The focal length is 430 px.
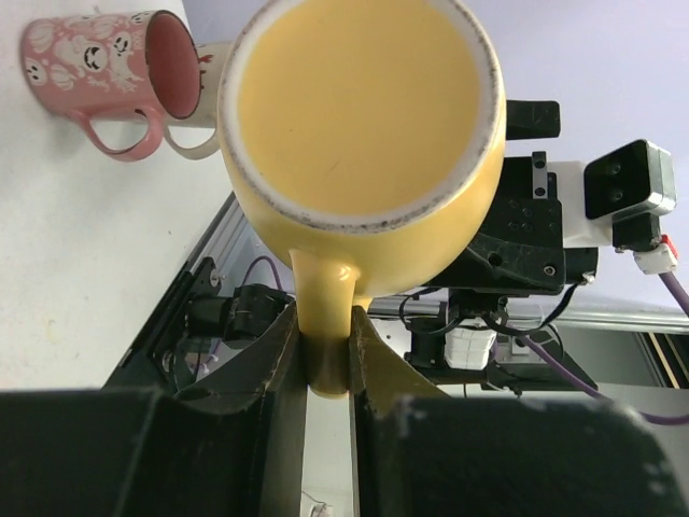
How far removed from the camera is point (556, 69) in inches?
23.67

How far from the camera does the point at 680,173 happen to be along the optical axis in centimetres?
66.7

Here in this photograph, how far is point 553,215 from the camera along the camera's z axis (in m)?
0.25

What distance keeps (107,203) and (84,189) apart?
3.3cm

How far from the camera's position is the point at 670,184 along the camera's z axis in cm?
23.7

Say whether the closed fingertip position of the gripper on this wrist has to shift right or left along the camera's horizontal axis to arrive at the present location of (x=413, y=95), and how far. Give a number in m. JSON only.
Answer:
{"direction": "right", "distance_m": 0.020}

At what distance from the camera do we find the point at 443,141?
8.7 cm

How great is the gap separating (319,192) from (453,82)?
0.120 feet

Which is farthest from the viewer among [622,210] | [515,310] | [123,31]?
[515,310]

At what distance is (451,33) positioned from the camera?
0.09 meters

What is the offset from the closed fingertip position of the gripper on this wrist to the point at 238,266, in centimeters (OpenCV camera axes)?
(-19.0, -1.1, 64.7)

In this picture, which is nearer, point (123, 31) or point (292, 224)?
point (292, 224)

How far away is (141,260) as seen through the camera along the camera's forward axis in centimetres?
51.2

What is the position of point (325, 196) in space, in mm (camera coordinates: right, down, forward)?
(-3, -13, 85)

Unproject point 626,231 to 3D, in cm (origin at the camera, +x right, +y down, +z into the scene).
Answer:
(16.8, -1.9, 24.7)

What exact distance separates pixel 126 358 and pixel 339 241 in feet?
1.61

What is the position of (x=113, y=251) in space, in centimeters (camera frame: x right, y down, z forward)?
(-25.3, -1.3, 46.4)

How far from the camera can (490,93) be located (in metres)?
0.09

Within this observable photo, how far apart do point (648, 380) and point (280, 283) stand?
113.90 inches

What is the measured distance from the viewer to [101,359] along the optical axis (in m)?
0.45

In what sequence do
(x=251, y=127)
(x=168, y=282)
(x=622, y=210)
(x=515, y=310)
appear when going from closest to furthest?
(x=251, y=127) < (x=622, y=210) < (x=168, y=282) < (x=515, y=310)

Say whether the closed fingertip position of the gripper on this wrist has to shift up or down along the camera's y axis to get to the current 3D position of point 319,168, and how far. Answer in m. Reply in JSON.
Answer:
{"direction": "up", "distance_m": 0.036}

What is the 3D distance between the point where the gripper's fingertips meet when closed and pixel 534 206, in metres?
0.17

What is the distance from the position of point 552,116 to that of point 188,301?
1.683 feet

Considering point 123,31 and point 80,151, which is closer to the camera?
point 123,31

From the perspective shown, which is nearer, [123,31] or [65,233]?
[123,31]
